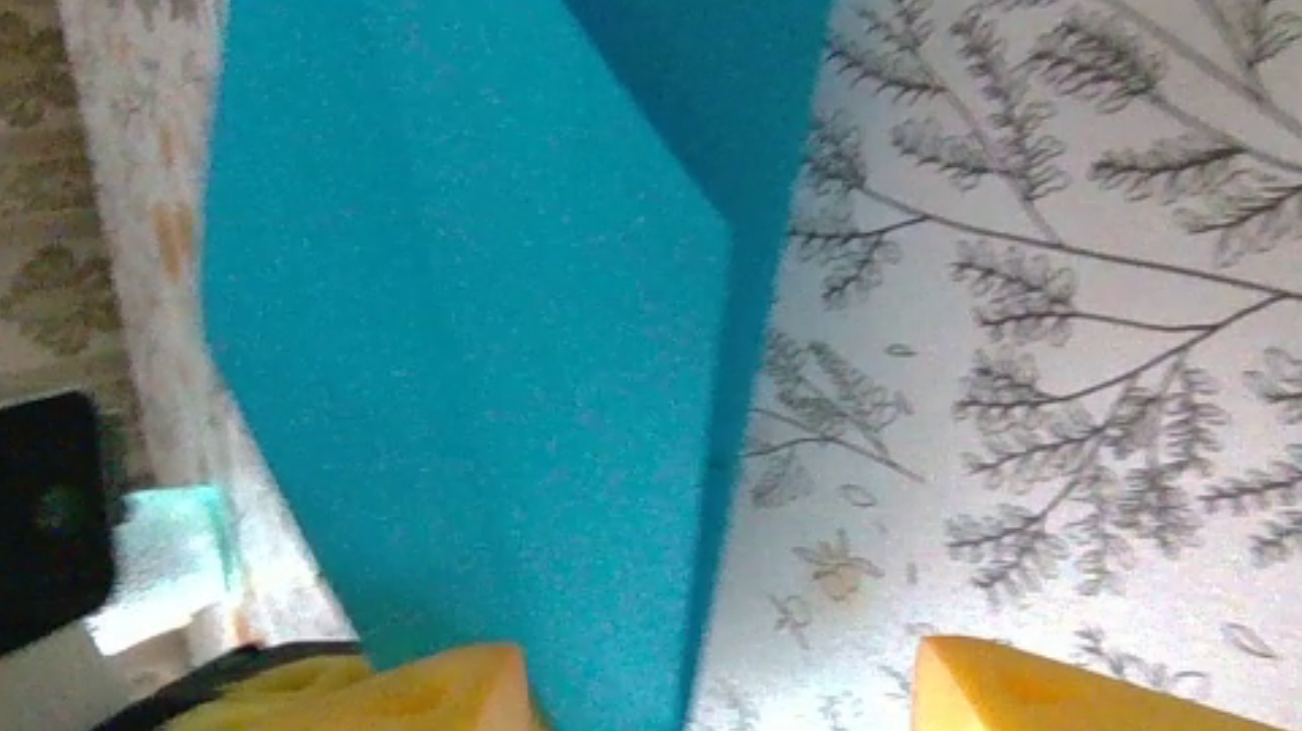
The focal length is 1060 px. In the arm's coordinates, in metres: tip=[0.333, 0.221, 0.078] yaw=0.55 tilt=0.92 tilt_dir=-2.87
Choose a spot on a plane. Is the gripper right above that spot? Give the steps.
Plane: pixel (485, 236)
Going straight down, the gripper lands at: (1121, 493)
Offset right in the picture ≈ -0.061 m
Offset up in the picture ≈ 0.033 m
Picture right, in the arm's axes = (cos(yaw), sin(yaw)) = (cos(0.55), sin(0.55)) = (0.853, 0.523)
Picture up, in the arm's axes = (-sin(yaw), cos(yaw)) = (-0.523, 0.853)
Move = offset right × picture right + offset up × picture up = -0.061 × (0.853, 0.523) + 0.033 × (-0.523, 0.853) = (-0.069, -0.004) m
Goal = tip + move = (0.333, 0.221) + (-0.069, -0.004) = (0.264, 0.217) m
Length of the move = √((-0.069)² + (-0.004)²) = 0.069 m
Lined up (within 0.02 m)? 0.069 ≥ 0.02, so no
